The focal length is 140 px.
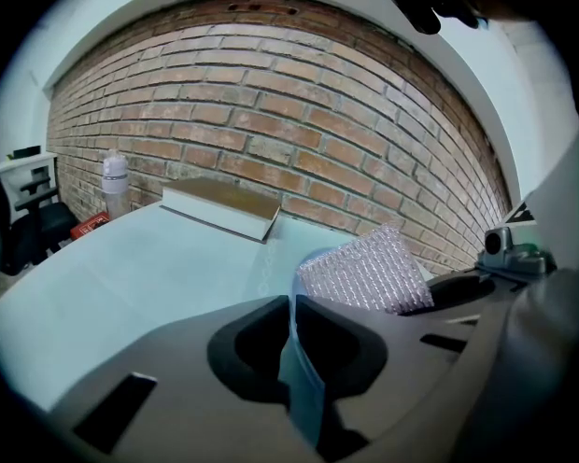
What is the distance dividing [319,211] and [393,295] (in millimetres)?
329

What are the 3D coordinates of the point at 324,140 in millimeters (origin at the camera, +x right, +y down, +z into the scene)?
(88, -230, 312)

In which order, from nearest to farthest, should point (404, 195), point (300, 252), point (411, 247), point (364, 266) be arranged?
1. point (364, 266)
2. point (300, 252)
3. point (404, 195)
4. point (411, 247)

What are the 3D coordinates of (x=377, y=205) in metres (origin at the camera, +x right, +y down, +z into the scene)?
(0.269, -0.077, 0.384)

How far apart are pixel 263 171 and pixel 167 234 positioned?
0.862 ft

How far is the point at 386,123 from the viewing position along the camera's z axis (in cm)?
28.4

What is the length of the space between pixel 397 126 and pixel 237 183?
48.6cm

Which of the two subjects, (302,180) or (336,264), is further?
(302,180)

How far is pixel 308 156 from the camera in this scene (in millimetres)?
328

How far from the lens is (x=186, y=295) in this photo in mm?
109

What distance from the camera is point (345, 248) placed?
0.099m

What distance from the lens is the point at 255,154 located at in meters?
0.324

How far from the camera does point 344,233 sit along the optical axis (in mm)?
420

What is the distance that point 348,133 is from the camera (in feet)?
0.993

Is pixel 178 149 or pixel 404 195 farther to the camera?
pixel 404 195

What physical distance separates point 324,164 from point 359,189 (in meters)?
0.123

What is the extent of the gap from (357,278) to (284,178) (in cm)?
31.8

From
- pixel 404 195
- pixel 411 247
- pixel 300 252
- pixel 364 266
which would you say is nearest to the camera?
pixel 364 266

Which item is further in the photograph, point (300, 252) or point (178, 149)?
point (178, 149)

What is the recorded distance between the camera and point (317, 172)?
34.5 cm

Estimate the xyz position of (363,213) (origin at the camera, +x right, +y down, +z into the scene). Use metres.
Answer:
(0.224, -0.054, 0.394)

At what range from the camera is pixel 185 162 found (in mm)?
321

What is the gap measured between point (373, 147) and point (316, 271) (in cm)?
39.6
